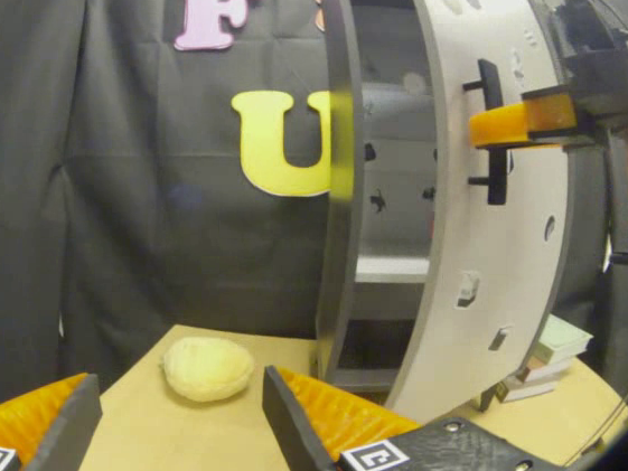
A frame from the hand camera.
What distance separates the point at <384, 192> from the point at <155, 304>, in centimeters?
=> 71.5 centimeters.
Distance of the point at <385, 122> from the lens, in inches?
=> 30.2 inches.
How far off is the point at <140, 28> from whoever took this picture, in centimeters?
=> 88.4 centimeters.
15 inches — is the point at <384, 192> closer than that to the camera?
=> No.
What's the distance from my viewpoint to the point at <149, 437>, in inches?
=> 18.5 inches.
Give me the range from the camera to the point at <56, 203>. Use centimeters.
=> 80.7 centimeters.
